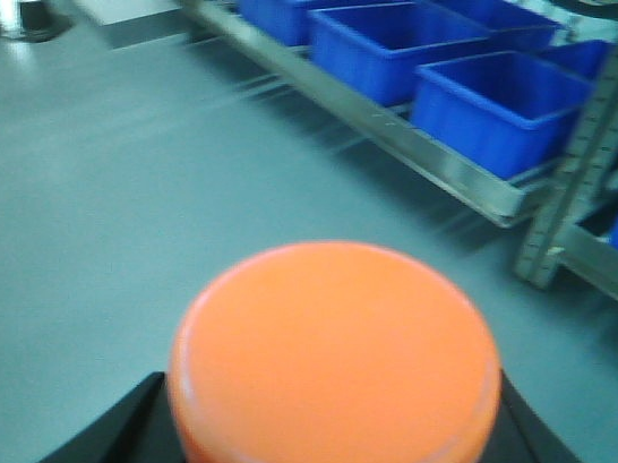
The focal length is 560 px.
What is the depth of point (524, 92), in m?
1.682
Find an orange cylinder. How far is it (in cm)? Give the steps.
Position in the image: (333, 362)
Edges: (168, 392), (499, 392)
Size in pixels = 499 − 168 = 331 px
True size ≈ 5.1 cm
Distance = focal length × true size / size in pixels = 560 × 5.1 / 331 = 8.6 cm
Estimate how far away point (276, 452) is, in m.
0.079
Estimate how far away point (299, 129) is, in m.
2.125
